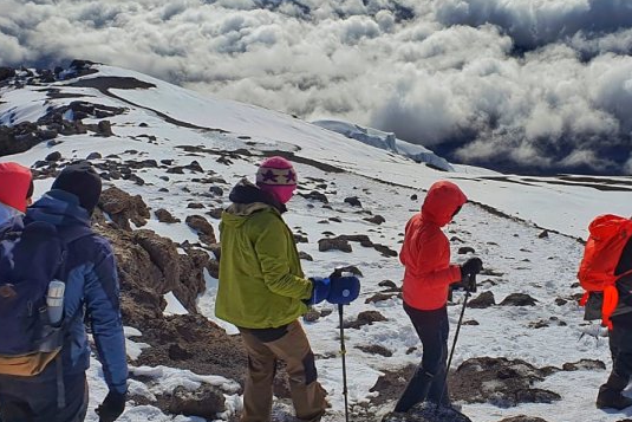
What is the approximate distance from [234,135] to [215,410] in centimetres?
4534

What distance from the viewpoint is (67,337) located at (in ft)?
17.3

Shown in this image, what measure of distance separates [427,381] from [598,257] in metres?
2.69

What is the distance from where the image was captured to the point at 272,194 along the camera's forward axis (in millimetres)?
6818

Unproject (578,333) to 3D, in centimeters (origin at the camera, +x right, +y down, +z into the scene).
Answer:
(529, 248, 1289)

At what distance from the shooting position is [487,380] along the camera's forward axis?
10133mm

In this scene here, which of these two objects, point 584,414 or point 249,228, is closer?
point 249,228

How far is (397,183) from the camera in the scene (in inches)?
1847

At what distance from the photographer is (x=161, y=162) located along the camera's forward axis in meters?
31.3

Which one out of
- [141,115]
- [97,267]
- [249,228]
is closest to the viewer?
[97,267]

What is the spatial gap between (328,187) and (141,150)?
9.70 m

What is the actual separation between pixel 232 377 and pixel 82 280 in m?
4.65

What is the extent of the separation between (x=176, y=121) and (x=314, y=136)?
2507cm

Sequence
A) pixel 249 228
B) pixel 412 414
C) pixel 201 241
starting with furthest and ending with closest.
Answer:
1. pixel 201 241
2. pixel 412 414
3. pixel 249 228

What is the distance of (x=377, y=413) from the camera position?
8801mm

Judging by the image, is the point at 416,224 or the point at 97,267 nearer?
the point at 97,267

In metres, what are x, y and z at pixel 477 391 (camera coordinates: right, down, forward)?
(2.43, 2.70, 9.79)

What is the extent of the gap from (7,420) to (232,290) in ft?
7.73

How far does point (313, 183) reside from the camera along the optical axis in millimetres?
34412

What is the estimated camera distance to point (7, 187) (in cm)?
610

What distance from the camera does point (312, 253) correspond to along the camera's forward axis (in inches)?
784

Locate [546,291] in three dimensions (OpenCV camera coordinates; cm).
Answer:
(638, 223, 1774)

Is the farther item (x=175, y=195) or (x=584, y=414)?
(x=175, y=195)
